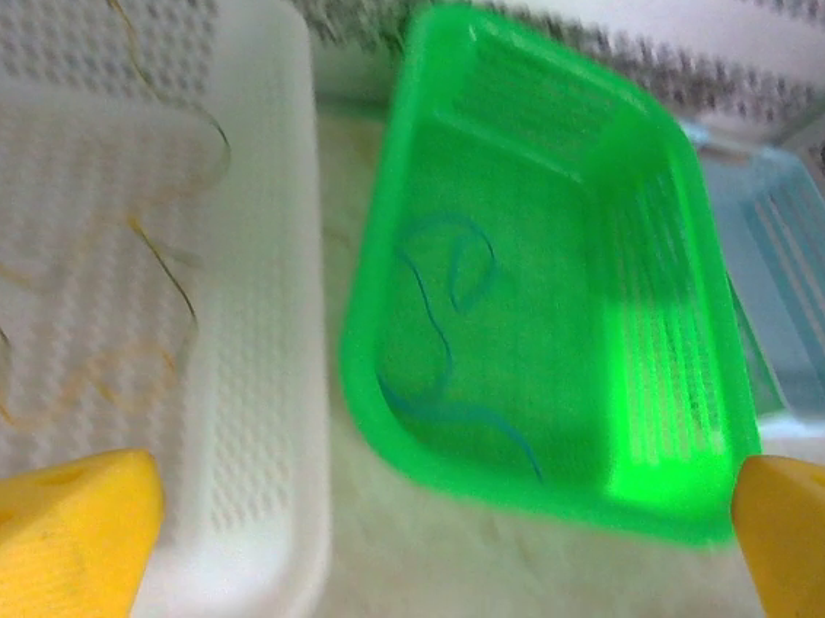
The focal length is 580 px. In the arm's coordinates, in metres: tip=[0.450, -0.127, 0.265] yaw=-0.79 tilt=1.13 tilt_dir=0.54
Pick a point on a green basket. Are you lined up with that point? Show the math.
Green basket: at (685, 210)
Going straight down, the gripper lands at: (262, 585)
Offset right in the picture ≈ 0.280 m
Offset up in the picture ≈ 0.280 m
Picture right, in the arm's axes = (cos(yaw), sin(yaw)) = (cos(-0.79), sin(-0.79)) = (0.704, -0.710)
Picture up, in the arm's axes = (-sin(yaw), cos(yaw)) = (0.710, 0.704)
Move = offset right × picture right + offset up × picture up = 0.280 × (0.704, -0.710) + 0.280 × (0.710, 0.704) = (0.396, -0.002) m
Goal = tip + move = (0.450, -0.127) + (0.396, -0.002) = (0.846, -0.129) m
Distance to move = √(0.396² + (-0.002)²) = 0.396 m
Lined up (within 0.02 m)? 0.396 ≥ 0.02, so no
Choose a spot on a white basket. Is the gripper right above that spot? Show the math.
White basket: at (279, 357)
Going straight down, the gripper lands at: (262, 585)
Offset right in the picture ≈ -0.008 m (measured in the arm's xy plane; from this camera angle, the point appears right of the landing spot)
Offset up in the picture ≈ 0.090 m
Picture right, in the arm's axes = (cos(yaw), sin(yaw)) = (cos(-0.79), sin(-0.79)) = (0.704, -0.710)
Picture up, in the arm's axes = (-sin(yaw), cos(yaw)) = (0.710, 0.704)
Move = offset right × picture right + offset up × picture up = -0.008 × (0.704, -0.710) + 0.090 × (0.710, 0.704) = (0.058, 0.069) m
Goal = tip + move = (0.450, -0.127) + (0.058, 0.069) = (0.508, -0.058) m
Distance to move = √(0.058² + 0.069²) = 0.090 m
Lined up (within 0.02 m)? 0.090 ≥ 0.02, so no
